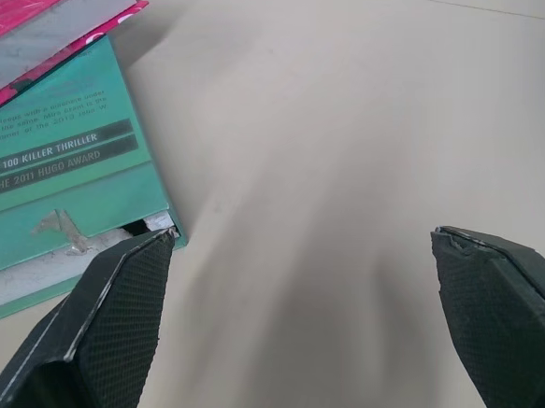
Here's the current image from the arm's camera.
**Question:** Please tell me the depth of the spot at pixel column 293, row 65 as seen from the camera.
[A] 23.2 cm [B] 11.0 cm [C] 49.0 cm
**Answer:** A

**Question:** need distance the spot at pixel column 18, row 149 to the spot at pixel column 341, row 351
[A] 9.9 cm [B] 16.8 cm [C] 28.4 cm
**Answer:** B

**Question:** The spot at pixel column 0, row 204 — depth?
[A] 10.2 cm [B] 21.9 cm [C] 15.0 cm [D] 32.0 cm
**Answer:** C

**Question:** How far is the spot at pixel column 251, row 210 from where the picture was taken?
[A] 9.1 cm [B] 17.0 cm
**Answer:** B

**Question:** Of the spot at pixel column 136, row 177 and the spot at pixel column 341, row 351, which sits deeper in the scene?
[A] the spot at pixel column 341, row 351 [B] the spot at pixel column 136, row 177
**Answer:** B

